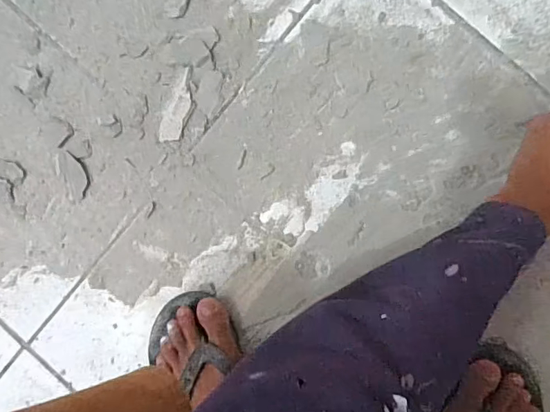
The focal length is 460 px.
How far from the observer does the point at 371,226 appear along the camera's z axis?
48.8 cm

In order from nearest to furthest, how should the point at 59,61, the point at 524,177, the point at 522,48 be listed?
the point at 524,177
the point at 522,48
the point at 59,61

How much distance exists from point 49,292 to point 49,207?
0.10 meters

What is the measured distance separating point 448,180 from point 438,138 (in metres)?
0.04

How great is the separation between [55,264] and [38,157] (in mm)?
128

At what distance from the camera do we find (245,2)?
1.599ft

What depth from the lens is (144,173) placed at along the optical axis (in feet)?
1.70

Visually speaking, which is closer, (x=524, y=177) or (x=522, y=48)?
(x=524, y=177)

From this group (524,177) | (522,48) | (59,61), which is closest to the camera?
(524,177)

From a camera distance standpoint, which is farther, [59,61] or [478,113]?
[59,61]

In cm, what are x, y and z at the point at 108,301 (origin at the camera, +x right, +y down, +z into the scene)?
(-19.6, 11.2, 54.1)

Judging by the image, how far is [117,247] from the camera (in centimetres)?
53.4

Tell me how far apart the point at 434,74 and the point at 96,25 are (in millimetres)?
372

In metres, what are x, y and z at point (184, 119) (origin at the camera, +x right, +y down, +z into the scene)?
(-0.100, -0.095, 0.505)

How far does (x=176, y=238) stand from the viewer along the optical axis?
0.52m

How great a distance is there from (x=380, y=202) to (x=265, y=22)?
0.747 ft

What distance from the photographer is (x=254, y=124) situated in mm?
496

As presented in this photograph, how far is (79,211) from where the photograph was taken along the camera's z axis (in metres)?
0.54

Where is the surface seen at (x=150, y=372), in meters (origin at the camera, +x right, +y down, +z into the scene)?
(-0.101, 0.135, 0.372)

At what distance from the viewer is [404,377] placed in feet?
0.95

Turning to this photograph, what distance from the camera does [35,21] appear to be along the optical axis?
1.703 feet

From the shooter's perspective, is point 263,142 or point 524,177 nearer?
point 524,177

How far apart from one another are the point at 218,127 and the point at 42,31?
0.23m
